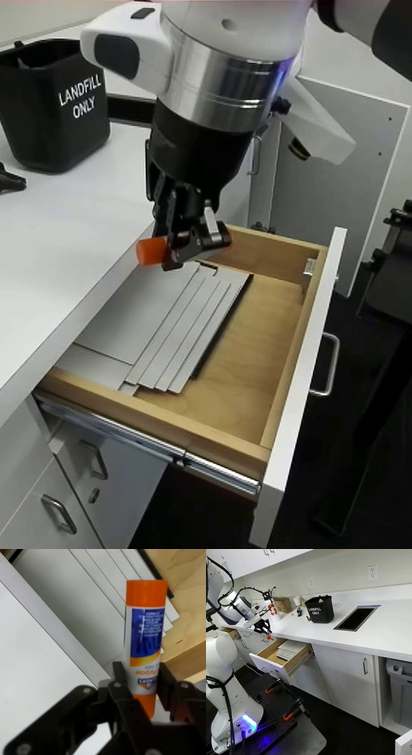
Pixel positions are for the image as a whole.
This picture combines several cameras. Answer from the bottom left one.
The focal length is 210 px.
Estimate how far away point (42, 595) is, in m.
0.355
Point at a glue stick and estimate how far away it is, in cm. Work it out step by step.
Location: (144, 634)
Opposite edges: (123, 648), (160, 650)
Apparent span = √((160 − 123)² + (650 − 648)²) = 37 px
Actual span ≈ 2.5 cm
Depth = focal length × actual span ÷ apparent span = 210 × 2.5 ÷ 37 = 14.2 cm
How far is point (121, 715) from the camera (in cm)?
9.2
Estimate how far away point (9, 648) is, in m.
0.267
